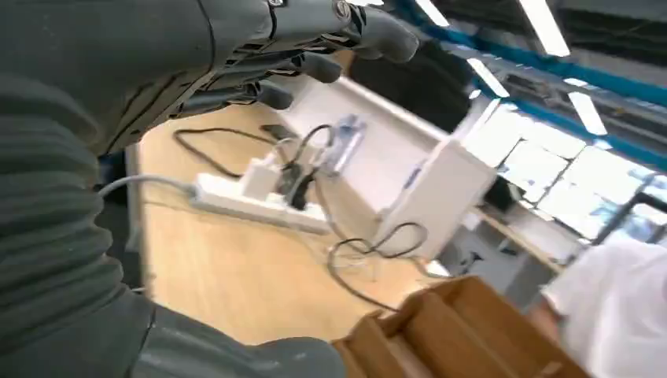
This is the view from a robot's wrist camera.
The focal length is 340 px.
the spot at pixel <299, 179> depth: 521 millimetres.
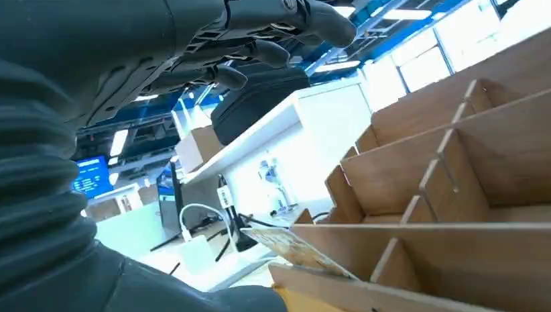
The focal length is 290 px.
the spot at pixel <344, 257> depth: 164 millimetres.
